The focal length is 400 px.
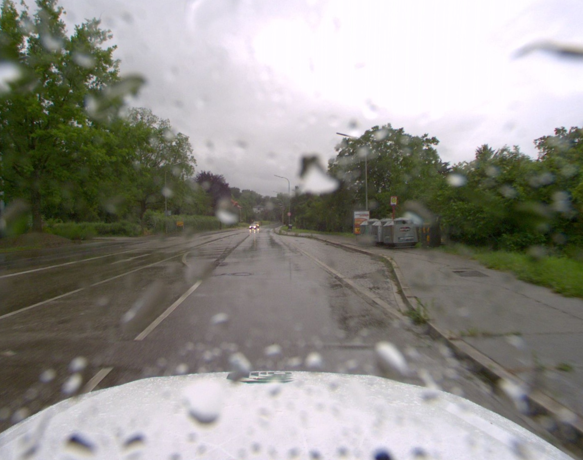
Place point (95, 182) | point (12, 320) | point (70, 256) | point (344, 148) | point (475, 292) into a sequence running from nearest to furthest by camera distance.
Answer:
1. point (12, 320)
2. point (475, 292)
3. point (70, 256)
4. point (95, 182)
5. point (344, 148)

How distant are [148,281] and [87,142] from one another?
15.4m

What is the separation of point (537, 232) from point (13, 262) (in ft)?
69.2

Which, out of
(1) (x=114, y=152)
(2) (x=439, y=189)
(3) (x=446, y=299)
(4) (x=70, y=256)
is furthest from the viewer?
(1) (x=114, y=152)

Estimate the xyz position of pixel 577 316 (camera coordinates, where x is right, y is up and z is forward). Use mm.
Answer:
(4014, -1207, 6090)

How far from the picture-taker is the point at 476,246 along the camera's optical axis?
740 inches

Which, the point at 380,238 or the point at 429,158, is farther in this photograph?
the point at 429,158

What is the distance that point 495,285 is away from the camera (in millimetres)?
8923

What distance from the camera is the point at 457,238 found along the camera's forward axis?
2068cm

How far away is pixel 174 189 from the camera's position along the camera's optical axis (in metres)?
63.5

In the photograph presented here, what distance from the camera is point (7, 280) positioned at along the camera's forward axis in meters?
10.2

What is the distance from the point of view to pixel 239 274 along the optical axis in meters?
11.8

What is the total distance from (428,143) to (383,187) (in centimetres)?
732

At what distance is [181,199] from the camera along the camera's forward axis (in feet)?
210

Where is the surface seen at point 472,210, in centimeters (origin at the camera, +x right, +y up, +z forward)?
(809, 88, 1891)

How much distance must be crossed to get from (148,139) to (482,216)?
2076 cm

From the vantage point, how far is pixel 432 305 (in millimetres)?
7080

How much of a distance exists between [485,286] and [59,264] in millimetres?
13744

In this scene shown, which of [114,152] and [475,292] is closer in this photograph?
[475,292]

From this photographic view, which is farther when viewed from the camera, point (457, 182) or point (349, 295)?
point (457, 182)

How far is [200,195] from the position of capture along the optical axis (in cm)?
6880

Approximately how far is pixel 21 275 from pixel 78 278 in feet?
6.82

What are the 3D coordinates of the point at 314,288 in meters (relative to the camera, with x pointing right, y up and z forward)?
(0.50, -1.34, 9.46)
